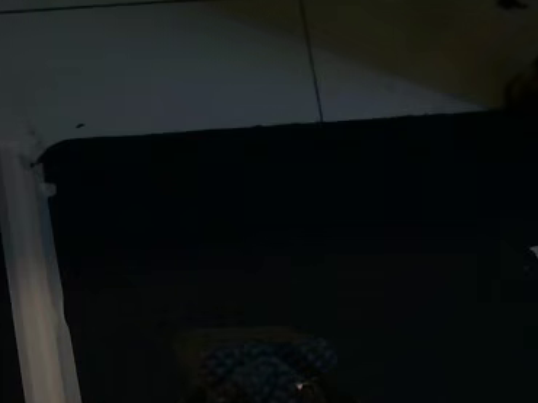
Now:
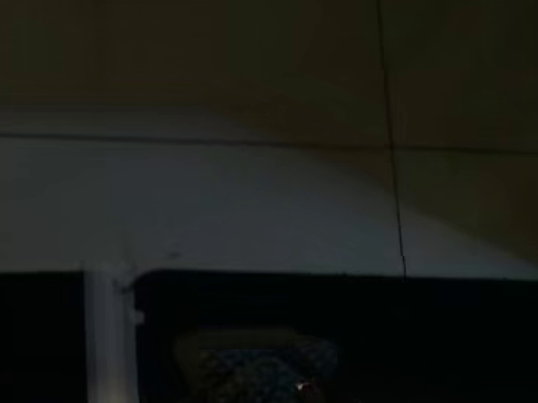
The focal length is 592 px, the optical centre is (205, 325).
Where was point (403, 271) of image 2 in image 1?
[320, 116]
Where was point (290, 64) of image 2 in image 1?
out of view
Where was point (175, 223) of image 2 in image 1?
[78, 92]
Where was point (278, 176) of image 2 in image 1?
[182, 35]
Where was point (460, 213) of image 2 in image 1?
[376, 53]
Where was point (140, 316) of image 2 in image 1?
[51, 188]
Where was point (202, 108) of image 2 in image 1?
out of view
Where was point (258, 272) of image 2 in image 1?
[169, 133]
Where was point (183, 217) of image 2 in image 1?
[87, 85]
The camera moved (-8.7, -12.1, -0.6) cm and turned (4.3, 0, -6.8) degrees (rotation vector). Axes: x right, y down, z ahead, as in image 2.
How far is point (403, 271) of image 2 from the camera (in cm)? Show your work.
In image 1: (320, 116)
Lens distortion: small
Corrected for the turn = (320, 116) rotated by (-4.3, 0, 6.8) degrees = (338, 179)
Parallax in y = 179 - 271 = -92 px
Pixels from centre = 179 - 325 = -146 px
Depth = (focal length * move down - pixels from centre * move ahead) / parallax = (592 * (-12.1) - (-146) * (-0.6)) / (-92) = (-7163.2 - 87.6) / (-92) = -7250.8 / (-92) = 78.8 cm
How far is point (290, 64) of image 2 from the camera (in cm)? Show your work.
In image 1: out of view, so can't triangulate
Depth by eye ~ 84.5 cm
